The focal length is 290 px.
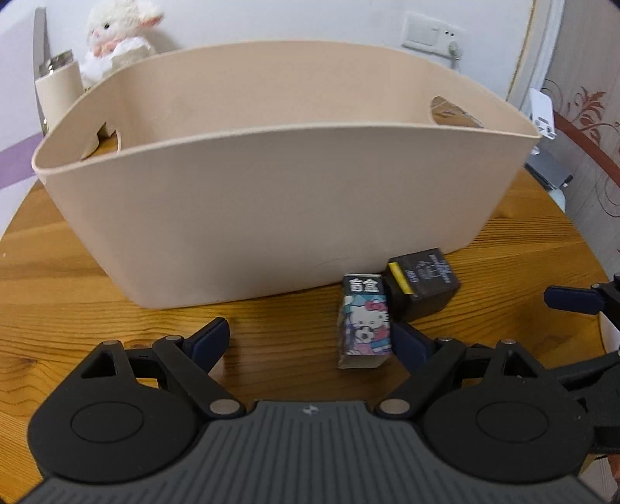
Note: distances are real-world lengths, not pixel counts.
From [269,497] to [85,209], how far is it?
4.31 inches

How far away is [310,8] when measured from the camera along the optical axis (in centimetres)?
41.7

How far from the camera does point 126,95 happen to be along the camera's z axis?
0.183m

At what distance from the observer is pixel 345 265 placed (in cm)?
16.3

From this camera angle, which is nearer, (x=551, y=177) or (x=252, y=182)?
(x=252, y=182)

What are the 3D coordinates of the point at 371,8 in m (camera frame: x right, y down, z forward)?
(0.125, -0.504, 0.428)

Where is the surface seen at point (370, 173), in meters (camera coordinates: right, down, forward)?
(0.023, -0.031, 0.108)

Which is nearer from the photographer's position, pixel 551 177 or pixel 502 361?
pixel 502 361

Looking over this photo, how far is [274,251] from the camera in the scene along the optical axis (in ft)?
0.441

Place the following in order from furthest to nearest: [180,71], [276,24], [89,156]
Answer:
1. [276,24]
2. [89,156]
3. [180,71]

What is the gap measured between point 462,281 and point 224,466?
8.16 inches

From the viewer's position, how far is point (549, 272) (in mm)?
214

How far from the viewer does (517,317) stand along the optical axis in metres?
0.180

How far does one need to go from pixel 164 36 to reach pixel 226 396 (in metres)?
0.626

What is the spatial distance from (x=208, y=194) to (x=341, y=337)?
3.98 inches

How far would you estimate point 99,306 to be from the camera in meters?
0.161

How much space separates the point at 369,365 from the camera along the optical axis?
14.8 cm

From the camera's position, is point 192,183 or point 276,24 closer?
point 192,183

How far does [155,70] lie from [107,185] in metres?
0.193

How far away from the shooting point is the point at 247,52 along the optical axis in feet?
0.704

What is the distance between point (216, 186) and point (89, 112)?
5.57 inches

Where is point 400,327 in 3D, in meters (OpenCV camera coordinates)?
(0.043, 0.036, 0.130)

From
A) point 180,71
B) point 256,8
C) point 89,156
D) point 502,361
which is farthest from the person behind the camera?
point 256,8
